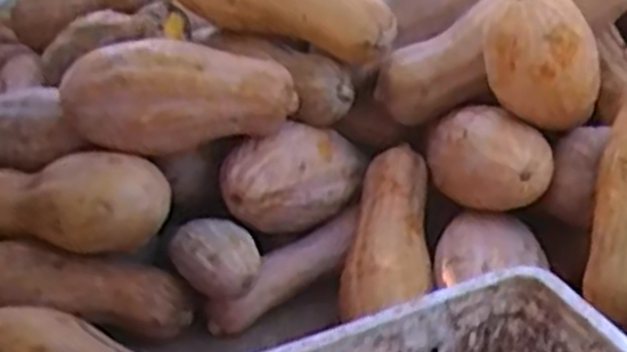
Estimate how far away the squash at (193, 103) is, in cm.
119.4
